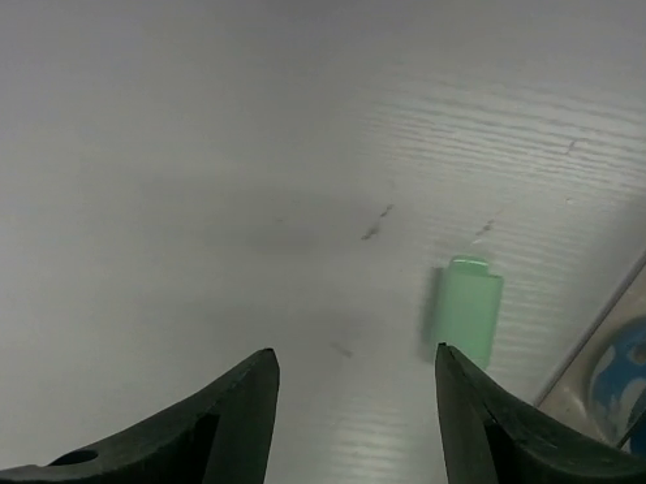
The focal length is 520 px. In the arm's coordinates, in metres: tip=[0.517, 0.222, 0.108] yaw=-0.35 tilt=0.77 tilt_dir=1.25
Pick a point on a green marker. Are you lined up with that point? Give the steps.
Green marker: at (470, 290)
Going straight down, the gripper lands at: (367, 320)
Error right in the image: about 0.042 m
Error up in the image: about 0.012 m
Image right, in the arm's axes = (cos(yaw), sin(yaw)) = (cos(-0.35), sin(-0.35)) = (0.939, -0.343)
Image up, in the arm's axes = (-sin(yaw), cos(yaw)) = (0.343, 0.939)
Move = error right * image right + error up * image up = 0.042 * (0.939, -0.343) + 0.012 * (0.343, 0.939) = (0.044, -0.003) m
Target = tip + move = (0.517, 0.222) + (0.044, -0.003) = (0.561, 0.219) m
Distance to move = sqrt(0.044^2 + (-0.003)^2) = 0.044 m
Lined up (within 0.02 m)? 0.044 >= 0.02, so no
